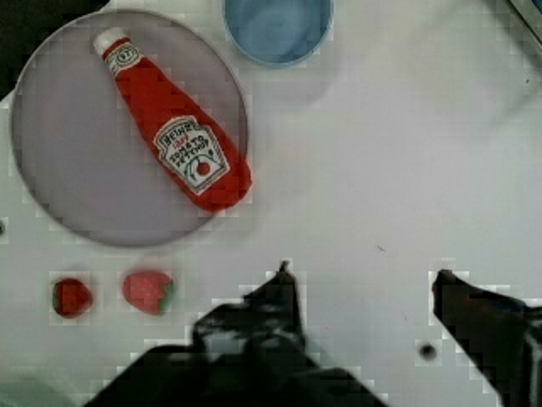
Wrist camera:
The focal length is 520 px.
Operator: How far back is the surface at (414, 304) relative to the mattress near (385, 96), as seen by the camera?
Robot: No mattress in view.
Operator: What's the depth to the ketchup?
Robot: 48.8 cm.
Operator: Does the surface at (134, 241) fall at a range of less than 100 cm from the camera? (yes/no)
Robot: Yes.
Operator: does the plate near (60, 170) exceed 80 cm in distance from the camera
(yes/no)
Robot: No.
